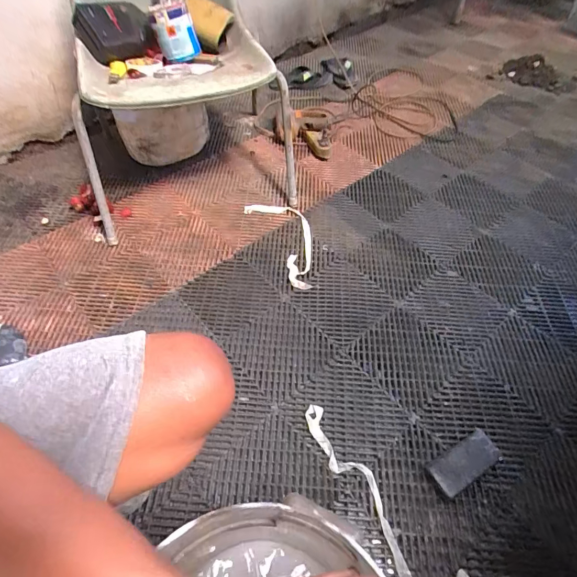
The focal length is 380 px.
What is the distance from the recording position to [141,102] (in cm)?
80.9

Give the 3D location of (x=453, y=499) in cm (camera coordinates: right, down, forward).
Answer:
(29.9, 38.2, 69.0)

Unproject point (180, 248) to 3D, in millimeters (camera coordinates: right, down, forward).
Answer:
(-298, -109, 1049)

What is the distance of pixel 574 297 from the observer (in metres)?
0.985

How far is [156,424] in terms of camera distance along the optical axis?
375mm

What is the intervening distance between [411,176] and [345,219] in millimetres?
310

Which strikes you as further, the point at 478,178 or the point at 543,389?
the point at 478,178

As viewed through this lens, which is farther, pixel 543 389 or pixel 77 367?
pixel 543 389

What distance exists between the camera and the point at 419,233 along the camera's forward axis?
1.101m

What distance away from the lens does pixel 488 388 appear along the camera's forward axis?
81.6 centimetres

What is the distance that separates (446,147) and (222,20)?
838mm

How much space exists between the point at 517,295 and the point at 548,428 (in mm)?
344

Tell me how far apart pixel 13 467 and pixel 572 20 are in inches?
101.75

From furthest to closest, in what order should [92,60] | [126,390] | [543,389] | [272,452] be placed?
[92,60] > [543,389] > [272,452] > [126,390]

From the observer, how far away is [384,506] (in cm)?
68.4

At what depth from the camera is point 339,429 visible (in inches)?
30.30

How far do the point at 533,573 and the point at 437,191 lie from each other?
0.963 m

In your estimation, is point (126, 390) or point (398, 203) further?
point (398, 203)

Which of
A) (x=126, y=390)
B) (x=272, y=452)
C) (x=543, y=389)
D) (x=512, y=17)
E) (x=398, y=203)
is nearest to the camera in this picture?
(x=126, y=390)

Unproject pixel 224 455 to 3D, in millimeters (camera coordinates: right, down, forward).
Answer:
(-122, 322, 733)

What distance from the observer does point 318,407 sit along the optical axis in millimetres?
787

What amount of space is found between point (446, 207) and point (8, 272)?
1234 millimetres

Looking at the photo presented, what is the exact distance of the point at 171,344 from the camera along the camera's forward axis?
412mm
